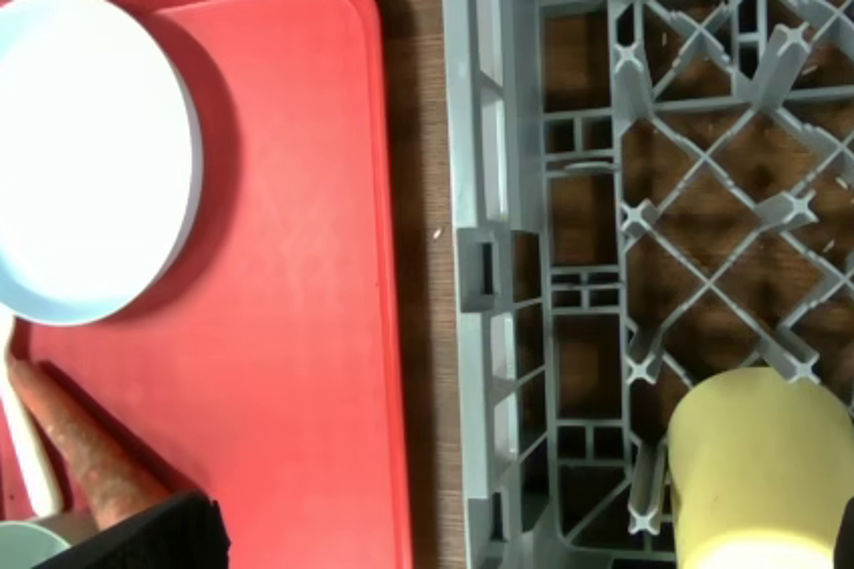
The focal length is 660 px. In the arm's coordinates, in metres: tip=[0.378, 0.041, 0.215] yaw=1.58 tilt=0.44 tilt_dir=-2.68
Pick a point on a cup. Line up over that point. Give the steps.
Cup: pixel (756, 499)
Spot straight below the gripper: (621, 349)
Error right in the image ≈ 0.048 m
Error up in the image ≈ -0.035 m
Image right, in the arm's axes = (cos(yaw), sin(yaw)) = (cos(1.58), sin(1.58)) = (-0.009, 1.000)
Image up, in the arm's axes = (-sin(yaw), cos(yaw)) = (-1.000, -0.009)
Move = error right * image right + error up * image up = 0.048 * (-0.009, 1.000) + (-0.035) * (-1.000, -0.009) = (0.035, 0.048) m
Goal = tip + move = (0.378, 0.041) + (0.035, 0.048) = (0.413, 0.089) m
Length of the move = sqrt(0.035^2 + 0.048^2) = 0.059 m
Lined up before the move (within 0.02 m)? 0.059 >= 0.02, so no
